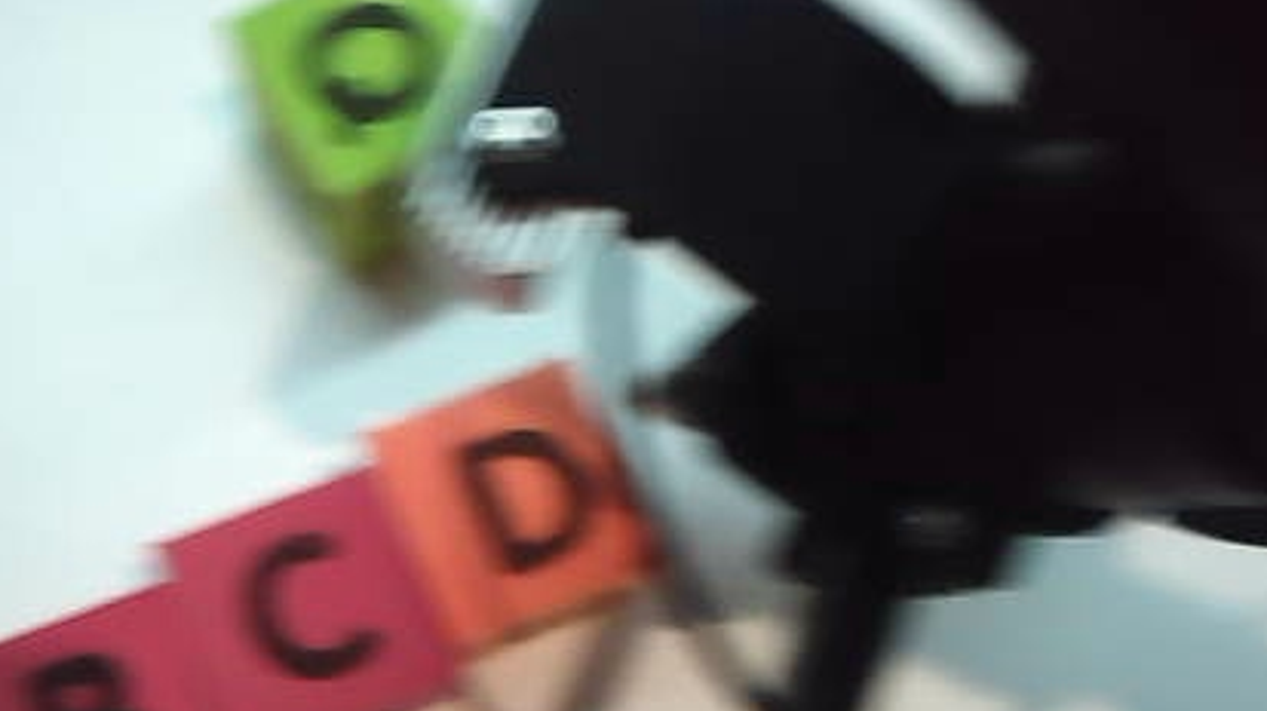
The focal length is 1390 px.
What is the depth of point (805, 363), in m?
0.222
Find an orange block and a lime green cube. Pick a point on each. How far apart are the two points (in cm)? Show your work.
Orange block: pixel (504, 488), depth: about 30.0 cm
Lime green cube: pixel (348, 53), depth: about 32.2 cm
Offset across the image: about 10.7 cm
Depth offset = 32.2 - 30.0 = 2.2 cm
Straight-line distance = sqrt(offset across the image^2 + depth offset^2) = sqrt(10.7^2 + 2.2^2) = 10.9 cm
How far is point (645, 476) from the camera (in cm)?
35.4
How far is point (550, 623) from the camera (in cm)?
32.4
